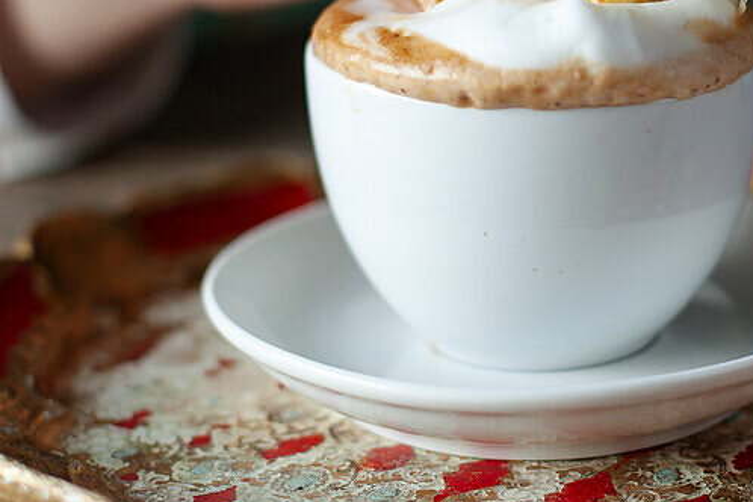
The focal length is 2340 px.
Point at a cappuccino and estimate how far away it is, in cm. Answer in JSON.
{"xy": [542, 43], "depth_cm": 45.7}
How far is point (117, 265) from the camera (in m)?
0.589
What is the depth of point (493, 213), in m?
0.472
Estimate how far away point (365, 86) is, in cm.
47.4
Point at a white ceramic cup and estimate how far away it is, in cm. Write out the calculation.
Pixel: (536, 210)
Endpoints: (333, 207), (737, 218)
Apparent span = √((737 − 333)² + (218 − 207)²) = 404 px
Real span ≈ 8.3 cm
Distance from the camera = focal length × real span ÷ apparent span = 2340 × 8.3 ÷ 404 = 48.1 cm
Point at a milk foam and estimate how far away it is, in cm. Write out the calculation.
Pixel: (546, 24)
Endpoints: (353, 21), (732, 21)
Apparent span = 732 − 353 = 379 px
Real span ≈ 7.5 cm
Distance from the camera = focal length × real span ÷ apparent span = 2340 × 7.5 ÷ 379 = 46.3 cm
